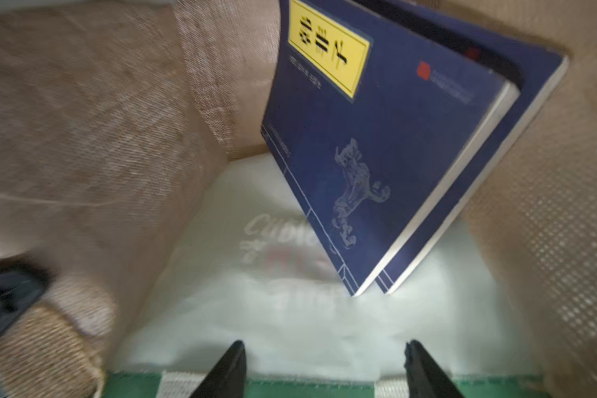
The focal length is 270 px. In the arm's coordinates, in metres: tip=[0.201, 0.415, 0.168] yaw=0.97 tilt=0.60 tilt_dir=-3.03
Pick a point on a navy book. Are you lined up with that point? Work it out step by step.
Navy book: at (385, 109)
Spot straight below the gripper: (377, 288)
Offset right in the image: about 0.009 m
Offset up in the image: about 0.093 m
Image right, in the arm's axes = (cos(yaw), sin(yaw)) = (cos(0.97), sin(0.97)) = (0.565, 0.825)
Image up, in the arm's axes = (-sin(yaw), cos(yaw)) = (-0.825, 0.565)
Move = offset right * image right + offset up * image up = 0.009 * (0.565, 0.825) + 0.093 * (-0.825, 0.565) = (-0.072, 0.060) m
New position = tip + move = (0.201, 0.415) + (-0.072, 0.060) = (0.129, 0.475) m
Distance to move = sqrt((-0.072)^2 + 0.060^2) = 0.094 m
Lined up (within 0.02 m)? 0.094 >= 0.02, so no
